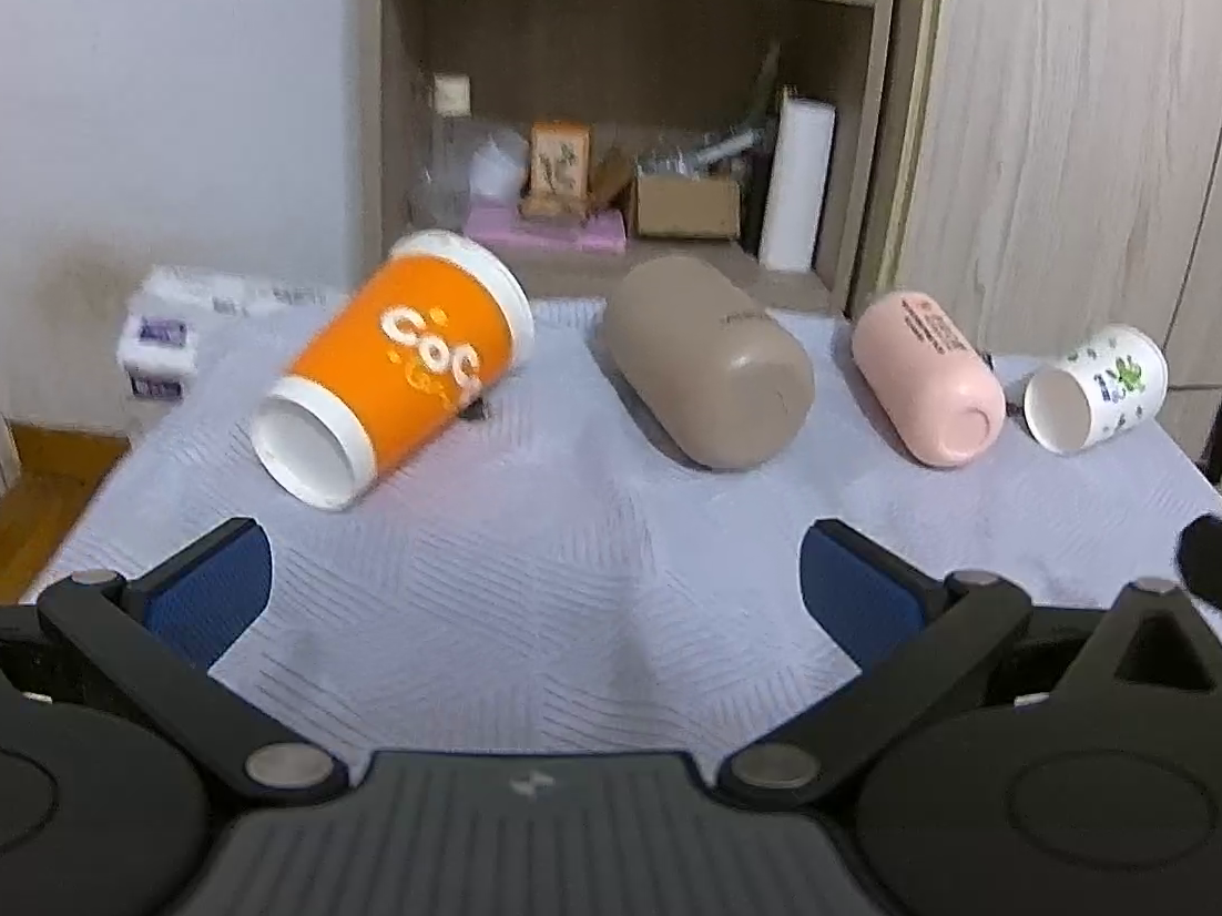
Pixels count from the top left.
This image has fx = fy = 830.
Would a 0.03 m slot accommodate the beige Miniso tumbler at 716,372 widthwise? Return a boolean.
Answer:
False
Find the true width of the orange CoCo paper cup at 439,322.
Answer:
About 0.070 m across.
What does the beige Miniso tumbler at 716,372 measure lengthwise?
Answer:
close to 0.119 m
